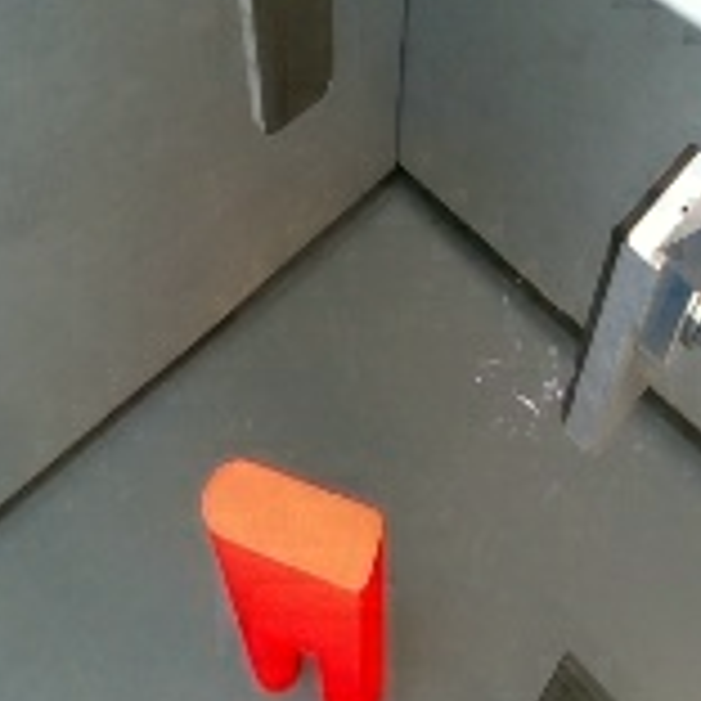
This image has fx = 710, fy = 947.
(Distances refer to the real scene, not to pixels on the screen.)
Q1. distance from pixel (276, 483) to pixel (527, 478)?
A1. 153 millimeters

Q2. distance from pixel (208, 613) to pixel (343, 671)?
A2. 85 millimeters

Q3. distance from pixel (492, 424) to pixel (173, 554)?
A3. 153 millimeters

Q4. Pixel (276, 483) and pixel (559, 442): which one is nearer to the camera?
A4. pixel (276, 483)

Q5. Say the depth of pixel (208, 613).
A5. 295 millimeters

